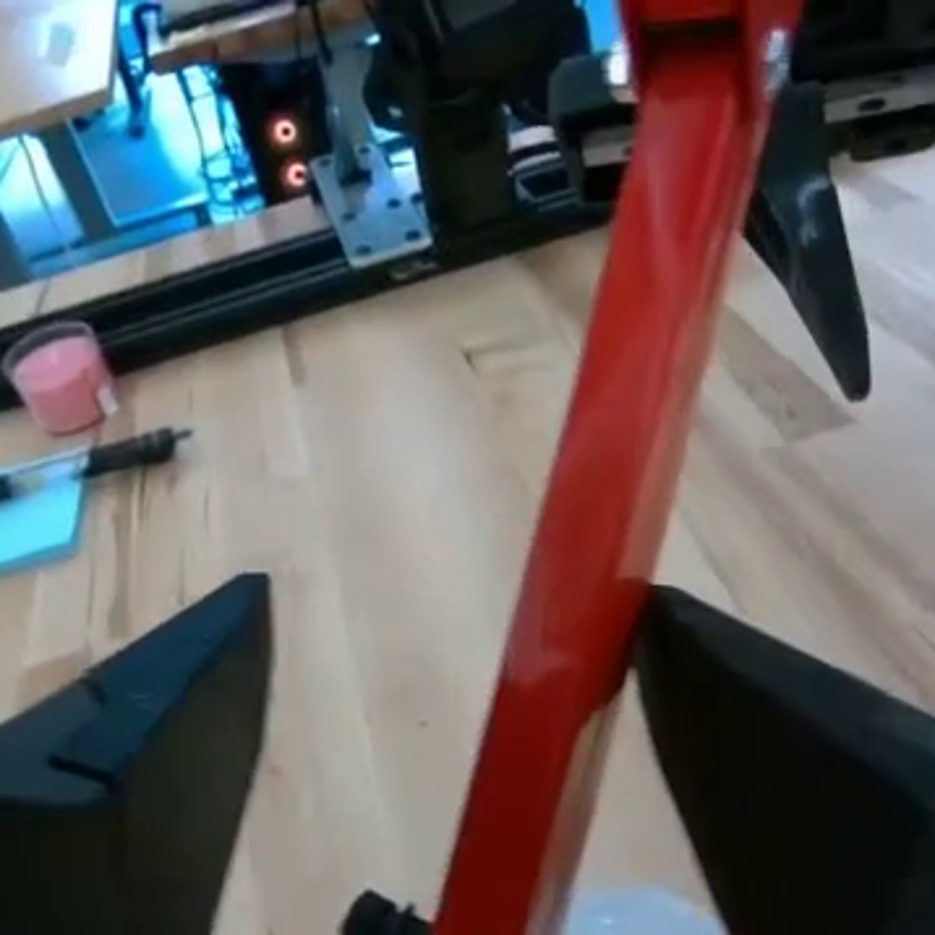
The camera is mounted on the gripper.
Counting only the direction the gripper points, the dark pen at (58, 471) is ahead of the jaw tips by 11.8 in.
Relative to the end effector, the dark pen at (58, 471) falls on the left.
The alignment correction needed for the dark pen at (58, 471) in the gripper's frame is 6.7 in to the left and 3.3 in down.
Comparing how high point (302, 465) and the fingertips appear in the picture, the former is higher.
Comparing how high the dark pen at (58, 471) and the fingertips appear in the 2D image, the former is higher.
